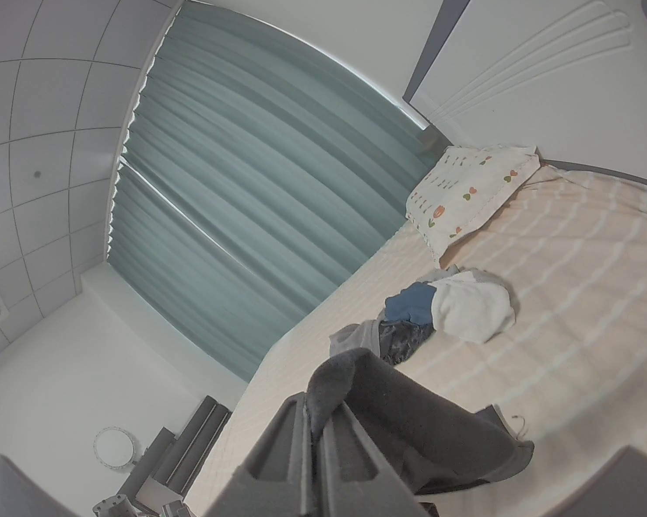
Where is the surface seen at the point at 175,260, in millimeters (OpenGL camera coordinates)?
(-1583, -4, -2141)

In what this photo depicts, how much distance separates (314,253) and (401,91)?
1243mm

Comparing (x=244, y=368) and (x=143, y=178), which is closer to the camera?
(x=143, y=178)

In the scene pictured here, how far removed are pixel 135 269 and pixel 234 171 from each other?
2.04 metres

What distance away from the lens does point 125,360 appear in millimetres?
2092

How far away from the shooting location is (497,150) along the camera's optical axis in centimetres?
57.7

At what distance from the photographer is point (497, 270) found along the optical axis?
43.2 cm

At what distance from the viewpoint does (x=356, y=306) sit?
3.281ft

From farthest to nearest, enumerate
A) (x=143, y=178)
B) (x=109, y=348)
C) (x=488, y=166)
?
(x=109, y=348) → (x=143, y=178) → (x=488, y=166)

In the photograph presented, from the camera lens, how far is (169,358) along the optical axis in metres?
2.31

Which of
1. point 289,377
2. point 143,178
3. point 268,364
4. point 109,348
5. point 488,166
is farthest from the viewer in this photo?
point 109,348

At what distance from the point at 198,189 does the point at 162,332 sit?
78.88 inches

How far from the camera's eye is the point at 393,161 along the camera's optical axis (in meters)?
1.43

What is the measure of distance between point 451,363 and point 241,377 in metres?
3.07

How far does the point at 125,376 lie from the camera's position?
1.97 metres

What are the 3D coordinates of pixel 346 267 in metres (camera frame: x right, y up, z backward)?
(0.186, -0.067, -1.795)

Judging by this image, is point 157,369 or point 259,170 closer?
point 259,170

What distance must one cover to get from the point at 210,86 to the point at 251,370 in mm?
3035

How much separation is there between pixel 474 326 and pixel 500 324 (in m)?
0.05

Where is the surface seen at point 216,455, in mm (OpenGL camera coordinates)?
(-590, -1095, -910)

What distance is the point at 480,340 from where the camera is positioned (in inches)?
13.66

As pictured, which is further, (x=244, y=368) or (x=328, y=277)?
(x=244, y=368)

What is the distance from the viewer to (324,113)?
1386mm
